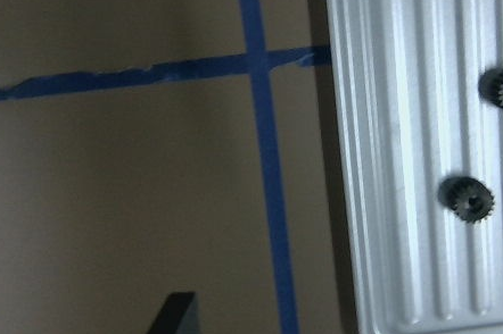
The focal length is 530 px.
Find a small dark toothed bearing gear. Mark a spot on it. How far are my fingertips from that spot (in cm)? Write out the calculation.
Where the fingertips would meet: at (355, 301), depth ≈ 16.0 cm
Small dark toothed bearing gear: at (469, 197), depth ≈ 27.0 cm
Forward = object depth − fingertip depth = 27.0 − 16.0 = 11.0 cm
Right of the fingertips ≈ 6.6 cm
Down from the fingertips ≈ -1.4 cm
Straight-line distance = √(forward² + right² + down²) = √(11.0² + 6.6² + (-1.4)²) = 12.9 cm
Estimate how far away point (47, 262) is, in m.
0.280
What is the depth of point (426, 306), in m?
0.292
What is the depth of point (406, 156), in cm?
27.6
